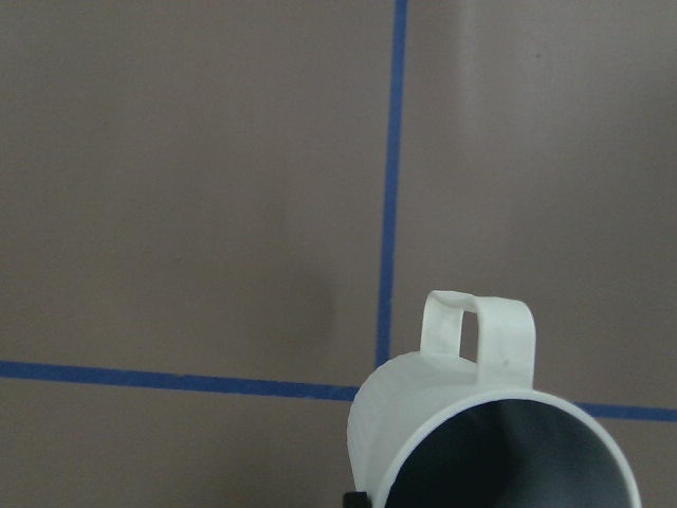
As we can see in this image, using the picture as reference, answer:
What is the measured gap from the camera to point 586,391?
366 millimetres

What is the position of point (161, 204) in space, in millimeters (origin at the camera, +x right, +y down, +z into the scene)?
(-119, -35, 331)

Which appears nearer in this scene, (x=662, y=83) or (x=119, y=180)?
(x=119, y=180)

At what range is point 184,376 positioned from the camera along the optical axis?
12.49 inches

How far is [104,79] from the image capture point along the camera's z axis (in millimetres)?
336

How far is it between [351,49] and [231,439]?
29.2cm

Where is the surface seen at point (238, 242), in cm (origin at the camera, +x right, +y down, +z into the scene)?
(-6.9, -1.0, 33.6)

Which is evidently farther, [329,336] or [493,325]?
[329,336]

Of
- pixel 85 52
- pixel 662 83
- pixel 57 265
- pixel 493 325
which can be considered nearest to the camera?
pixel 493 325

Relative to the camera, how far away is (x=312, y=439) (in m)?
0.326

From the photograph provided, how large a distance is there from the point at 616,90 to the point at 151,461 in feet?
1.485

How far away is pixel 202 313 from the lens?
0.325 metres

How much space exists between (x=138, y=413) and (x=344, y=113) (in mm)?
249

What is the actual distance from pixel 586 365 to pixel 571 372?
1.4 cm

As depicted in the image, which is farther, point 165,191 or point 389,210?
point 389,210

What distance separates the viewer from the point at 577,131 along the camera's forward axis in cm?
39.9

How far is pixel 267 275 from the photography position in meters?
0.336

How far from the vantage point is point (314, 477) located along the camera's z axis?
322 millimetres

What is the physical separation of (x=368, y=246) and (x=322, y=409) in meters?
0.117

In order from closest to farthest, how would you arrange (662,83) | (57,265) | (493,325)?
(493,325) < (57,265) < (662,83)

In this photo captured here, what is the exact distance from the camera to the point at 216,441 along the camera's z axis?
1.032ft

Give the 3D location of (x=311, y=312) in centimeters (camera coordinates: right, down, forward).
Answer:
(-1.9, 3.8, 33.8)

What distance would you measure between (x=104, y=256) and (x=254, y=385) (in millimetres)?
129
